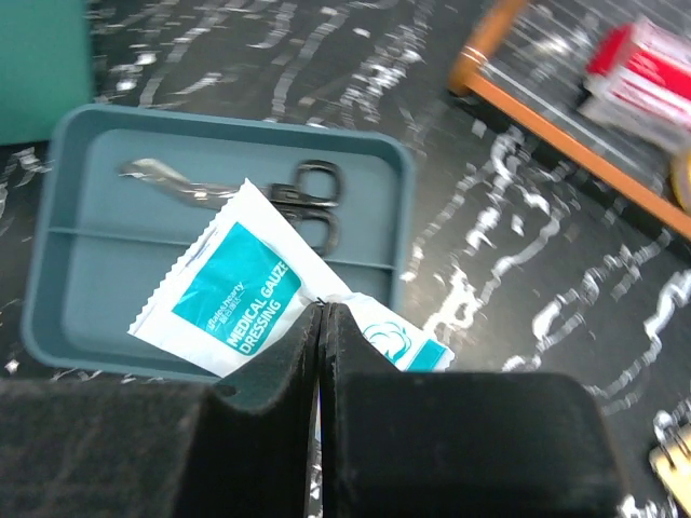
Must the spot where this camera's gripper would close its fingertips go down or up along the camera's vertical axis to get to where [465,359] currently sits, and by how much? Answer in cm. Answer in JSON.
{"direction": "down", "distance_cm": 4.5}

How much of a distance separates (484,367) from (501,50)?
21.0cm

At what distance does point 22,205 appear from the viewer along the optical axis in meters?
0.276

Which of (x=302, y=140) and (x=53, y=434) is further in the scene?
(x=302, y=140)

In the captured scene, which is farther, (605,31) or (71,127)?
(605,31)

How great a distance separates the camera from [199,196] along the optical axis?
0.275 m

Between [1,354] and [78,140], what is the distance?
14.5 centimetres

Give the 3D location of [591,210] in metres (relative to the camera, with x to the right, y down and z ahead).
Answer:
(0.161, -0.034, 0.277)

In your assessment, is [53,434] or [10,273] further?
[10,273]

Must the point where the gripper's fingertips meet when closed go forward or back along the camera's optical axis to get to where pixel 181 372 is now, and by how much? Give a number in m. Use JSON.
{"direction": "forward", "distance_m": 0.100}

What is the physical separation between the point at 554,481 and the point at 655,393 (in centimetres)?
31.0

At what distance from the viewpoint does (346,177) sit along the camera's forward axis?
0.276 metres

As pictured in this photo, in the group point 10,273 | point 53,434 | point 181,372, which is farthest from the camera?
point 10,273

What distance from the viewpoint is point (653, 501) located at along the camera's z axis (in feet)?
0.865

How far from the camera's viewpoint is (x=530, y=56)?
283 mm

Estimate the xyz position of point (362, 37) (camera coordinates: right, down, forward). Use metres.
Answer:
(0.011, -0.153, 0.285)

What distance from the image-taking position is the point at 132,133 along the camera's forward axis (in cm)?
27.9

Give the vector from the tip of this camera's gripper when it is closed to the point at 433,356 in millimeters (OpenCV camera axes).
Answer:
(39, 17, 3)

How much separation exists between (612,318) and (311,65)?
0.848ft

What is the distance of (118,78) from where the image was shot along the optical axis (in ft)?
0.927

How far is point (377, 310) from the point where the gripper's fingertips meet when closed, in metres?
0.019

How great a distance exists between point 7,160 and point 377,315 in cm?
28.1

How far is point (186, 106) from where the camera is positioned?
281 millimetres

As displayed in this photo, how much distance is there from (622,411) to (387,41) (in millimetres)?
286

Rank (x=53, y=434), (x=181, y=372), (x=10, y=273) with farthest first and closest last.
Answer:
(x=10, y=273) > (x=181, y=372) > (x=53, y=434)

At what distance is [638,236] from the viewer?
27.6 centimetres

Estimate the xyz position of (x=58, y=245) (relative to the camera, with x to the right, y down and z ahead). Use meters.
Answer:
(-0.176, -0.011, 0.258)
